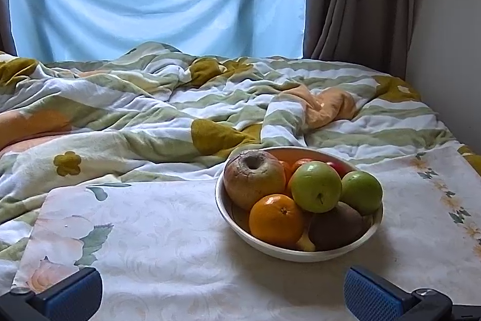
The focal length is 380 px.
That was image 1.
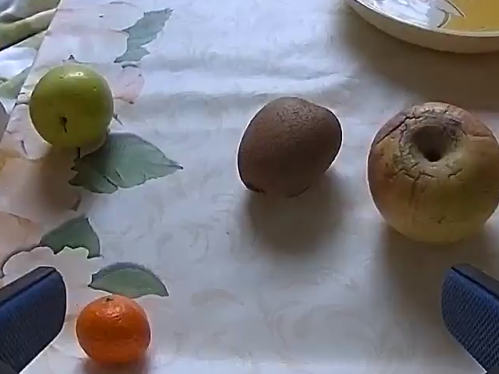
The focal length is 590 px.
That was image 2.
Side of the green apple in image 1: right.
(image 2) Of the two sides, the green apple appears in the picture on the left.
